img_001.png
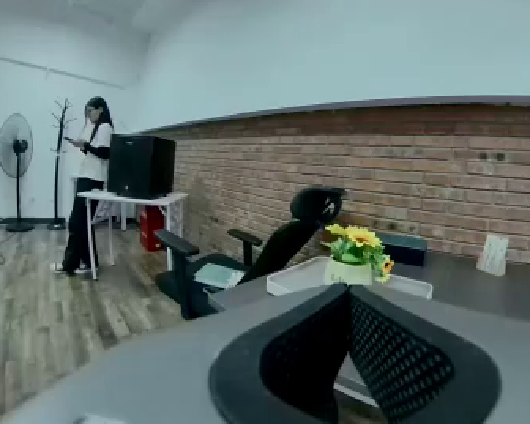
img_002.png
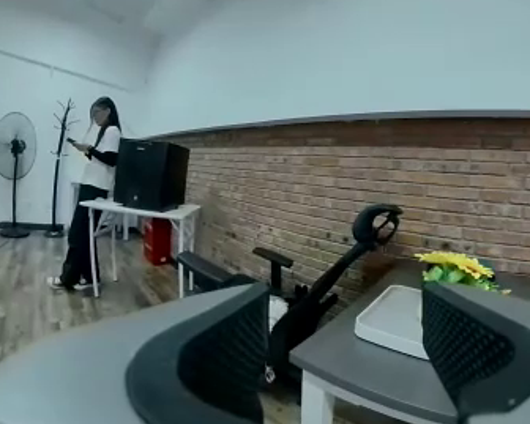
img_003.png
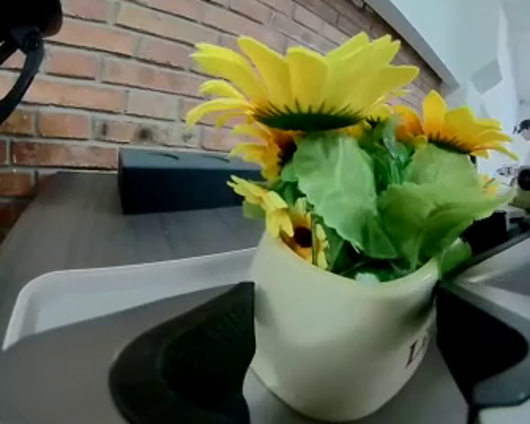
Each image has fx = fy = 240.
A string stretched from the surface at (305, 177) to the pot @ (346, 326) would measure 0.06 m.
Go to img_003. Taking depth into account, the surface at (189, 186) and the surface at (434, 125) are 0.34 m apart.
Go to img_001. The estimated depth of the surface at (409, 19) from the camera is 0.69 m.
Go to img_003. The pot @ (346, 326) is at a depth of 0.09 m.
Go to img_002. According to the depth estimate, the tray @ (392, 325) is 0.45 m from the camera.
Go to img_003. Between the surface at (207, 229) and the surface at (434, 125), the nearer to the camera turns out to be the surface at (434, 125).
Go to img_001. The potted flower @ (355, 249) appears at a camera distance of 0.56 m.
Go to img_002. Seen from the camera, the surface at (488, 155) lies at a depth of 0.66 m.
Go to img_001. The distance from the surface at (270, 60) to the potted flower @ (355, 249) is 1.28 m.
